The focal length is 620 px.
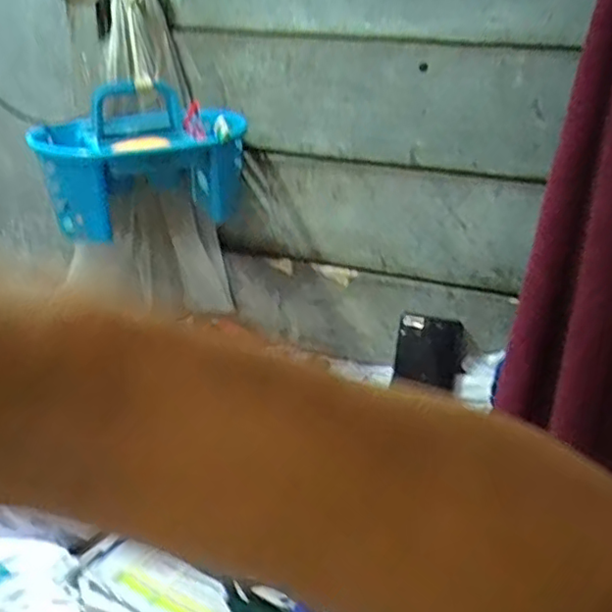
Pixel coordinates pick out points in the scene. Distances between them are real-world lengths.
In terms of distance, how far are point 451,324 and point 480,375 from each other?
2.88 inches

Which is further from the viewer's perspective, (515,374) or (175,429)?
(515,374)

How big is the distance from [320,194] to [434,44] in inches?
8.59

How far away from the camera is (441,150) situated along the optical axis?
27.90 inches

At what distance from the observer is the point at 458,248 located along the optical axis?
2.420 feet

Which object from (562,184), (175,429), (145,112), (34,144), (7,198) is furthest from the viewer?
(7,198)

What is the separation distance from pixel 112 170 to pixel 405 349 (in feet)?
1.331

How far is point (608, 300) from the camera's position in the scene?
446mm

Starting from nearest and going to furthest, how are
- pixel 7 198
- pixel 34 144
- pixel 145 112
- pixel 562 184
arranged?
pixel 562 184 → pixel 34 144 → pixel 145 112 → pixel 7 198

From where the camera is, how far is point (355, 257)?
2.618 feet

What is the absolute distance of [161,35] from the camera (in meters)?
0.727

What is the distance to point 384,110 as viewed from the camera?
705 mm

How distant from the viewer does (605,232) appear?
0.423m

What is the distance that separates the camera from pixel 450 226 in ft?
2.395

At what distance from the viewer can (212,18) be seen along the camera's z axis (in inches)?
29.40

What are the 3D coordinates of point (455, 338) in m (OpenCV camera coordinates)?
(0.187, 0.041, 0.769)

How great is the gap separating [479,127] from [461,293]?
0.634 ft

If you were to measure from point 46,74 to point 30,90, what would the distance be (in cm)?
3.1

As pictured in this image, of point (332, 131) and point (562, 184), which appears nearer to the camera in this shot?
point (562, 184)

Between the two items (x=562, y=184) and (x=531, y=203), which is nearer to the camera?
(x=562, y=184)

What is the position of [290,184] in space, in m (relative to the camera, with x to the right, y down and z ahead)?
(-0.019, -0.153, 0.777)

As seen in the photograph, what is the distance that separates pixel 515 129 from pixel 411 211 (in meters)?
0.148

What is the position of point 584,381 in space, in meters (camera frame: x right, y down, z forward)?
(0.248, 0.067, 0.548)
